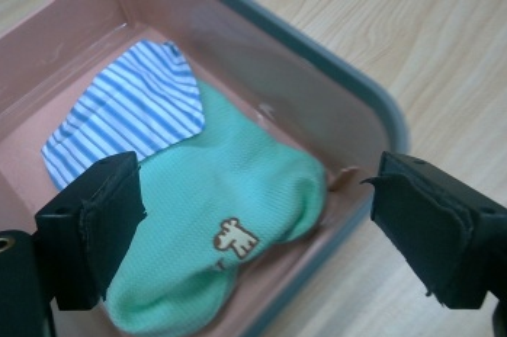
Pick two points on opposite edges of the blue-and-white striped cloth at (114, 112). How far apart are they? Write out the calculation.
Actual span ≈ 12.0 cm
Endpoints: (43, 146), (193, 76)
Span in pixels = √((193 − 43)² + (146 − 76)²) = 166 px
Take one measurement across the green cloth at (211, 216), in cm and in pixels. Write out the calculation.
Actual span ≈ 15.0 cm
Endpoints: (129, 332), (269, 136)
Span in pixels = √((269 − 129)² + (332 − 136)²) = 241 px
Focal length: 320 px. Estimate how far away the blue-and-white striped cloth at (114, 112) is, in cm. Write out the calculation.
Depth = focal length × actual span / span in pixels = 320 × 12.0 / 166 = 23.1 cm
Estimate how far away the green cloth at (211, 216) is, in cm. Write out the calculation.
Depth = focal length × actual span / span in pixels = 320 × 15.0 / 241 = 19.9 cm
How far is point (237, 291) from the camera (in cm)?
20.1
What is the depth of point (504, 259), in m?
0.066
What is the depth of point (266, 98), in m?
0.229
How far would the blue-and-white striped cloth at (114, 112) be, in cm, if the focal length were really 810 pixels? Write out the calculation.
Depth = focal length × actual span / span in pixels = 810 × 12.0 / 166 = 58.6 cm
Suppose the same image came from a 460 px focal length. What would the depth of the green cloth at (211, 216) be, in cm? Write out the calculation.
Depth = focal length × actual span / span in pixels = 460 × 15.0 / 241 = 28.6 cm
